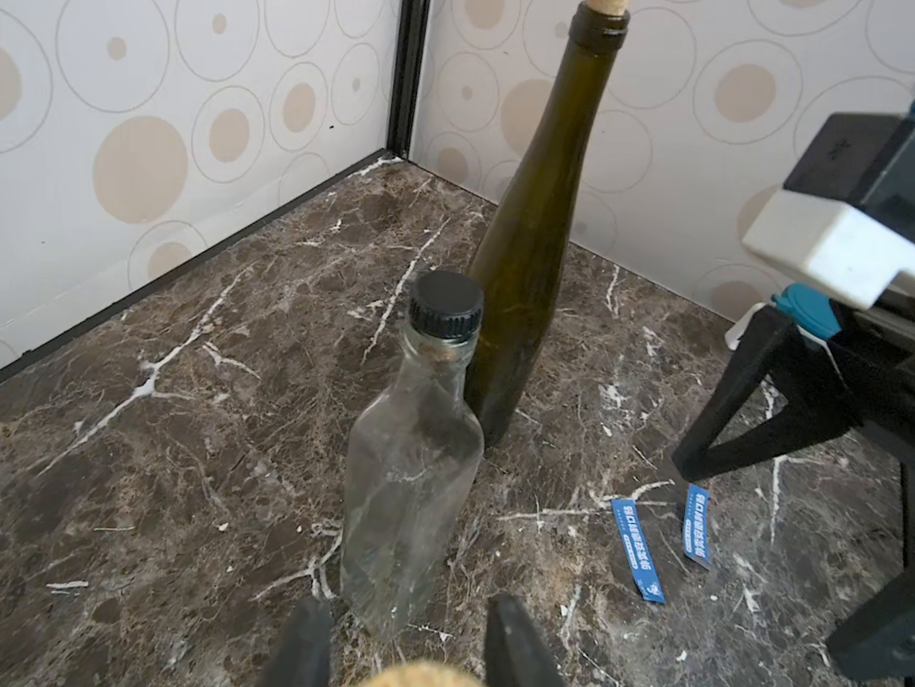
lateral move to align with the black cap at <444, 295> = right by 1.5 centimetres
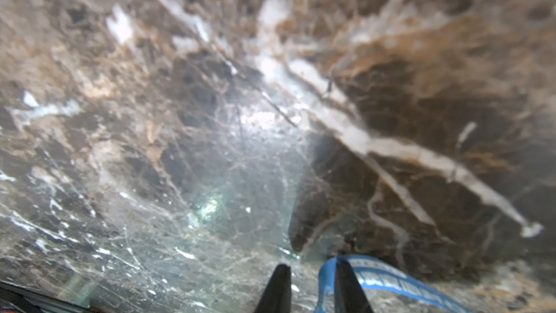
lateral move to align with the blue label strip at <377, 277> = right by 2.2 centimetres
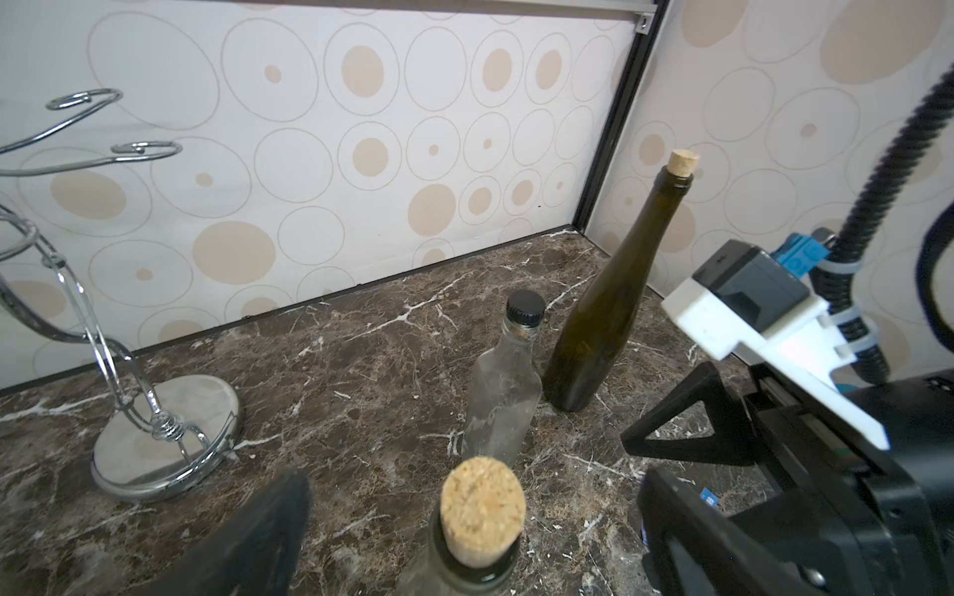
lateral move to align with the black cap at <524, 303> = right by 3.8 centimetres
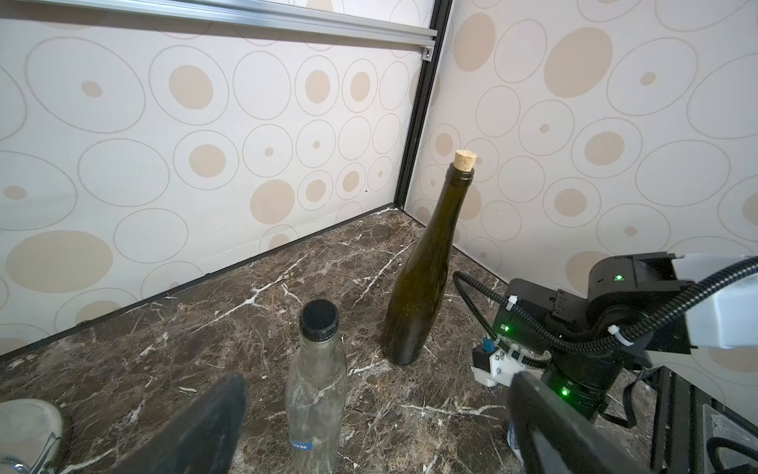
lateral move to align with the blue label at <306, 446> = left by 7.1 centimetres
